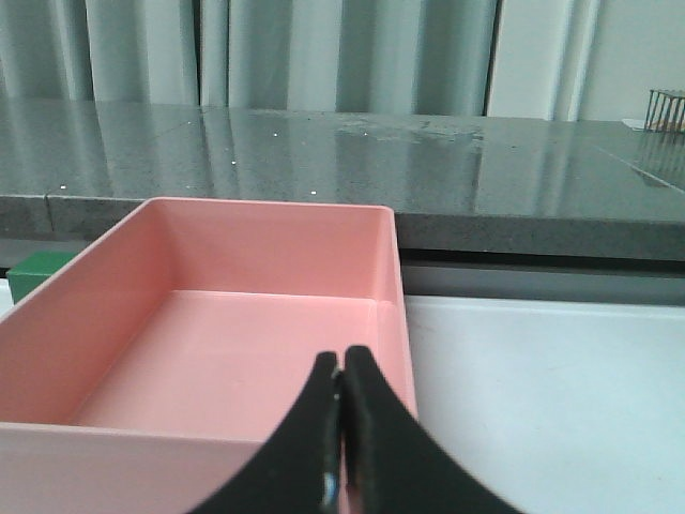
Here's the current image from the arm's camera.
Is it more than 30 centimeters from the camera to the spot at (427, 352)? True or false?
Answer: True
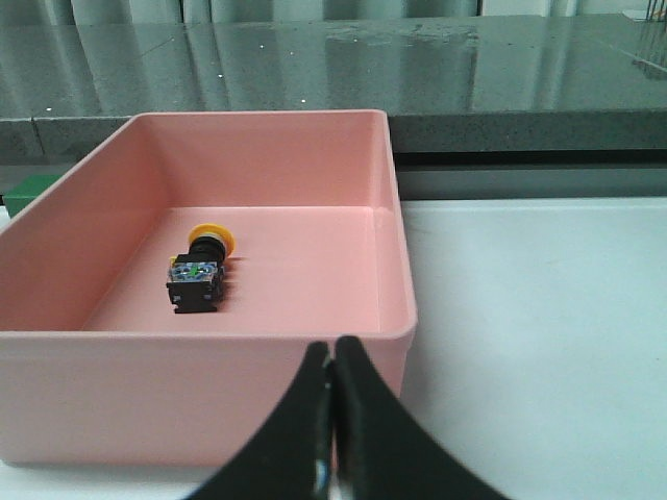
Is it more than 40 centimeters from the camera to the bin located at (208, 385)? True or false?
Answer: False
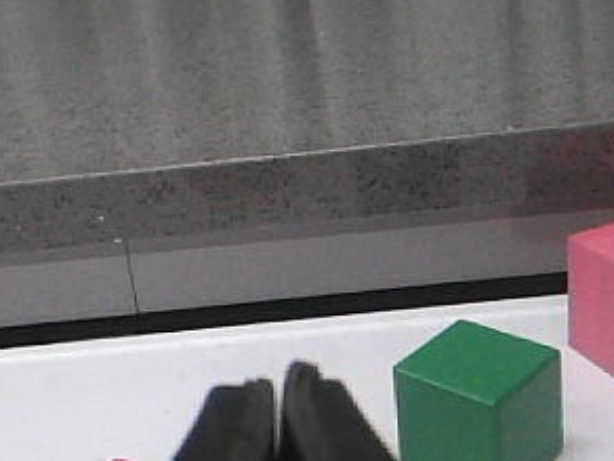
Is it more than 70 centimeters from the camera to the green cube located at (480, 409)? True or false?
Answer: False
